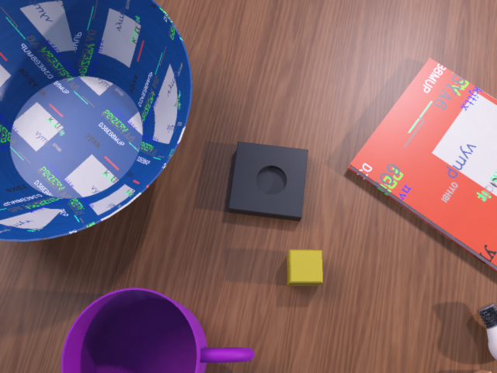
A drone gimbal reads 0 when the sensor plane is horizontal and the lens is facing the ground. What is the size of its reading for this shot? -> 17 deg
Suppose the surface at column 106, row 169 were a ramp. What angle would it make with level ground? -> 0 deg
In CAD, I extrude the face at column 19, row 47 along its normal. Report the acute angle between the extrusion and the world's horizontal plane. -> 34 deg
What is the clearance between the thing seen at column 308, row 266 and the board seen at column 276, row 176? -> 3 cm
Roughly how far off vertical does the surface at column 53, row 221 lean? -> 33 deg
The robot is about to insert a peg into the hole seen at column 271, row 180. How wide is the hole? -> 3 cm
